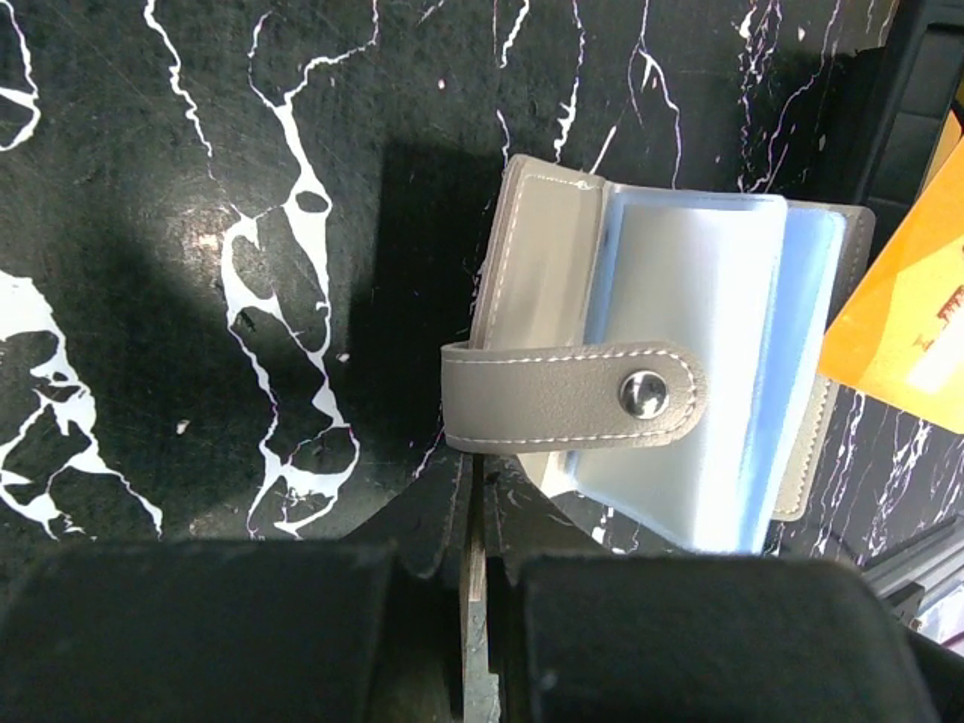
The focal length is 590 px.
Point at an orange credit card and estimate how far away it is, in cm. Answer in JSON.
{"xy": [895, 339], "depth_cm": 17.4}
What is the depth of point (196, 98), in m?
0.113
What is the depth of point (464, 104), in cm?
14.7
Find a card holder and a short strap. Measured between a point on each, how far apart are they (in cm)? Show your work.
Card holder: pixel (637, 360), depth ≈ 11.4 cm
Short strap: pixel (523, 399), depth ≈ 11.7 cm
Difference across the image ≈ 2.3 cm
Depth difference = 11.7 - 11.4 = 0.3 cm
Distance = √(difference across the image² + depth difference²) = √(2.3² + 0.3²) = 2.3 cm
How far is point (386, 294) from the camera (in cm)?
14.9
